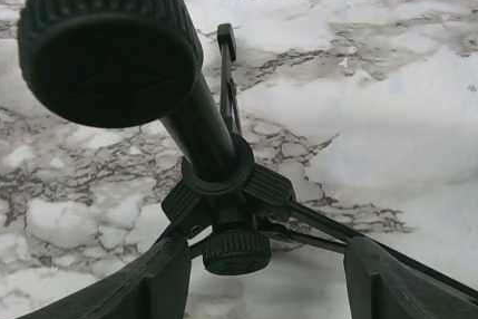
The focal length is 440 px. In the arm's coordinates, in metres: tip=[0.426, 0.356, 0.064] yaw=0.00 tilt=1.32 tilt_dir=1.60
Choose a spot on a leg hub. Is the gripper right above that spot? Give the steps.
Leg hub: pixel (232, 201)
Spot straight below the gripper: (267, 249)
Error right in the picture ≈ -0.007 m
Error up in the picture ≈ 0.009 m
Picture right, in the arm's axes = (cos(yaw), sin(yaw)) = (cos(0.00), sin(0.00)) = (1.000, 0.000)
Picture up, in the arm's axes = (-sin(yaw), cos(yaw)) = (0.000, 1.000)
Move = error right · picture right + error up · picture up = -0.007 · (1.000, 0.000) + 0.009 · (0.000, 1.000) = (-0.007, 0.009) m
Target = tip + move = (0.426, 0.356) + (-0.007, 0.009) = (0.419, 0.365) m
Distance to move = √((-0.007)² + 0.009²) = 0.011 m
Lined up (within 0.02 m)? 0.011 < 0.02, so yes
